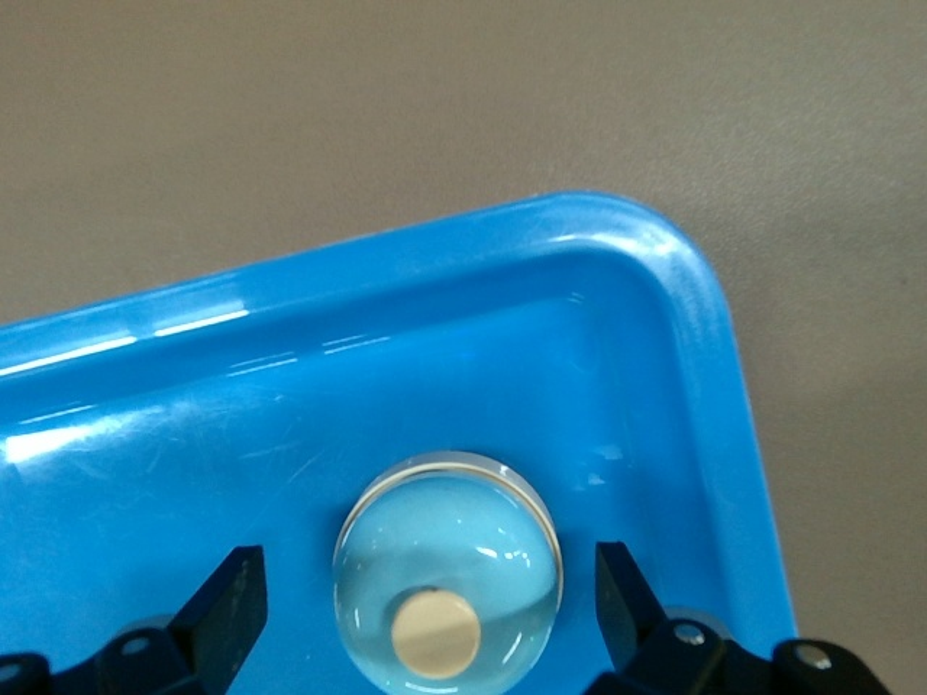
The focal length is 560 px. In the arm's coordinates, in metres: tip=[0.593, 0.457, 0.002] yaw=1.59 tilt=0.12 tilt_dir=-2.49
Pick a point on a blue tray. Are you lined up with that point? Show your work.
Blue tray: pixel (189, 420)
Where the gripper would land: (429, 553)
Offset right in the picture ≈ -0.073 m
Offset up in the picture ≈ 0.039 m
Picture right, in the arm's axes = (cos(yaw), sin(yaw)) = (cos(1.59), sin(1.59)) = (-0.019, 1.000)
Picture up, in the arm's axes = (-sin(yaw), cos(yaw)) = (-1.000, -0.019)
Move = offset right × picture right + offset up × picture up = -0.073 × (-0.019, 1.000) + 0.039 × (-1.000, -0.019) = (-0.038, -0.074) m
New position = tip + move = (0.593, 0.457) + (-0.038, -0.074) = (0.555, 0.383) m
Distance to move = √((-0.038)² + (-0.074)²) = 0.083 m
Lined up (within 0.02 m)? 0.083 ≥ 0.02, so no
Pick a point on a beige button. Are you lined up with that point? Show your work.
Beige button: pixel (436, 626)
Where the gripper would land: (429, 553)
Offset right in the picture ≈ 0.006 m
Offset up in the picture ≈ -0.003 m
Picture right, in the arm's axes = (cos(yaw), sin(yaw)) = (cos(1.59), sin(1.59)) = (-0.019, 1.000)
Picture up, in the arm's axes = (-sin(yaw), cos(yaw)) = (-1.000, -0.019)
Move = offset right × picture right + offset up × picture up = 0.006 × (-0.019, 1.000) + (-0.003) × (-1.000, -0.019) = (0.003, 0.006) m
New position = tip + move = (0.593, 0.457) + (0.003, 0.006) = (0.596, 0.463) m
Distance to move = √(0.003² + 0.006²) = 0.007 m
Lined up (within 0.02 m)? 0.007 < 0.02, so yes
